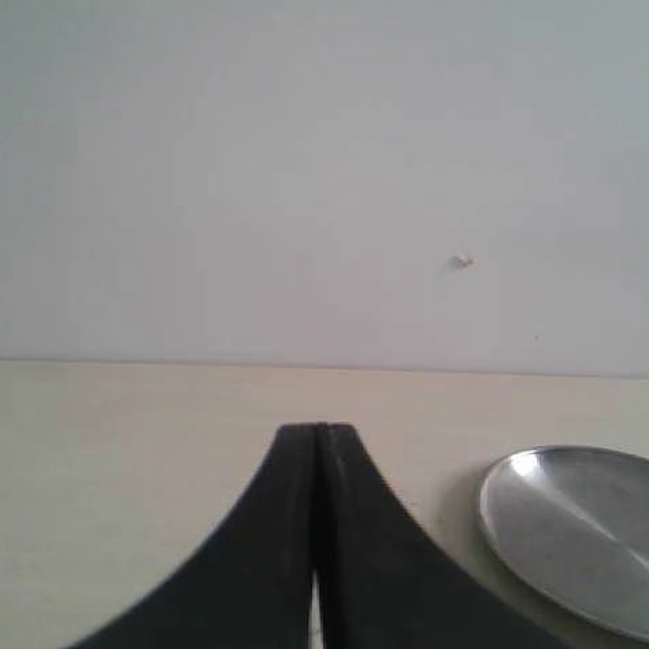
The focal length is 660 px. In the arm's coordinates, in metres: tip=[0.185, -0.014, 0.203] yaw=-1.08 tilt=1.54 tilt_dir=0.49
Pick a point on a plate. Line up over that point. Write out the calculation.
Plate: at (621, 540)
Where the gripper would land: below the picture
Offset right in the picture: about 0.216 m
Offset up in the picture: about 0.261 m
Picture right, in the arm's axes = (cos(yaw), sin(yaw)) = (cos(-1.08), sin(-1.08)) = (0.471, -0.882)
Picture up, in the arm's axes = (-sin(yaw), cos(yaw)) = (0.882, 0.471)
Move = offset right * picture right + offset up * picture up = 0.216 * (0.471, -0.882) + 0.261 * (0.882, 0.471) = (0.332, -0.068) m
Goal = tip + move = (0.185, -0.014) + (0.332, -0.068) = (0.517, -0.082) m
Distance to move = sqrt(0.332^2 + (-0.068)^2) = 0.339 m
Lined up before the move (within 0.02 m)? 0.339 >= 0.02, so no
